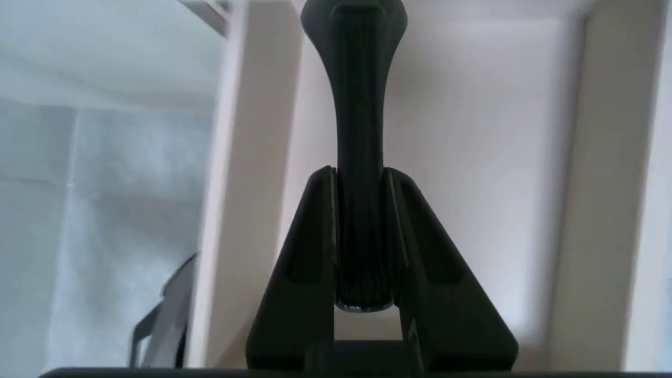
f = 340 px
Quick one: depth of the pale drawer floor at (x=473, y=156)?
That's 401 millimetres.
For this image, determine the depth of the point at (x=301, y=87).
About 450 millimetres from the camera.
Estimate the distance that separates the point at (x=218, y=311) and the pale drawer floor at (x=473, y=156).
Roughly 321 millimetres.
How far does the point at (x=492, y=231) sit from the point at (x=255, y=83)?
Roughly 305 millimetres.
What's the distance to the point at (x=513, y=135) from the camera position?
The depth is 391 millimetres.
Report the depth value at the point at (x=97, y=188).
I'd say 1053 millimetres.
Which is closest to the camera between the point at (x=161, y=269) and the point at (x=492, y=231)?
the point at (x=492, y=231)
